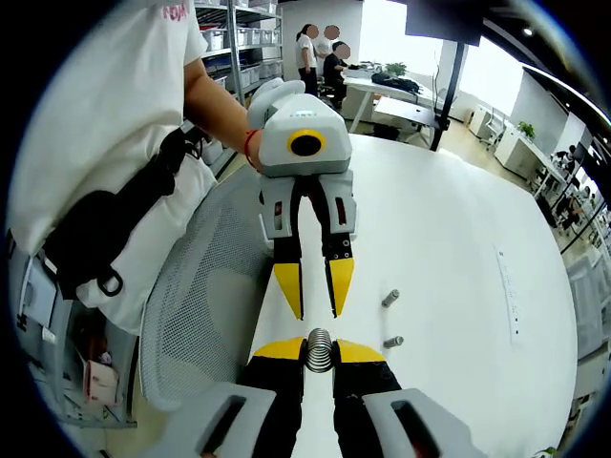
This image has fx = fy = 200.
What's the spatial distance between the spot at [461, 230] and the worktop at [449, 239]?
Answer:
7.0 centimetres
Would you say the worktop at [449, 239] or the spot at [274, 72] is farther from the camera?
Answer:
the spot at [274, 72]
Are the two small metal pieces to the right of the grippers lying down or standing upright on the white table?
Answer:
Lying down
Is the spot at [222, 336] in front of the spot at [297, 350], as seen from the camera? True or false?
Answer:
false
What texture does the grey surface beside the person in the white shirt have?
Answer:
It has a mesh texture with many tiny holes.
Range to the spot at [326, 151]?
Answer:
14.4 centimetres
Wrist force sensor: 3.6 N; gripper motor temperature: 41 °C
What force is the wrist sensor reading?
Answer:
3.6 N
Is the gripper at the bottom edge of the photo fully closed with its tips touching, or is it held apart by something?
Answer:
Held apart, around a coil
